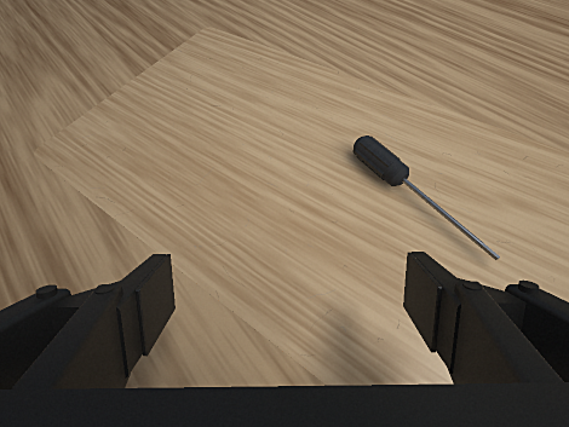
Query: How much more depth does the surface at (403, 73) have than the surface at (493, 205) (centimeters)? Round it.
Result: 7 cm
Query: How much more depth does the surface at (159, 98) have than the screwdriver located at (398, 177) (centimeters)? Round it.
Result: 8 cm
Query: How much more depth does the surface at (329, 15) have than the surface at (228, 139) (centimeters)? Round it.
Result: 7 cm
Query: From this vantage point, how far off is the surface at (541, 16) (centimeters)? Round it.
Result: 29 cm
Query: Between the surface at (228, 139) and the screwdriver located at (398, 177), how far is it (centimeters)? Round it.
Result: 13 cm
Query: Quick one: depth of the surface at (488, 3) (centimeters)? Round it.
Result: 30 cm
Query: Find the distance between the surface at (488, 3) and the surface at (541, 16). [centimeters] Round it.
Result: 5 cm
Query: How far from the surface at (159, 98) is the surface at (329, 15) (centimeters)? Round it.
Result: 19 cm
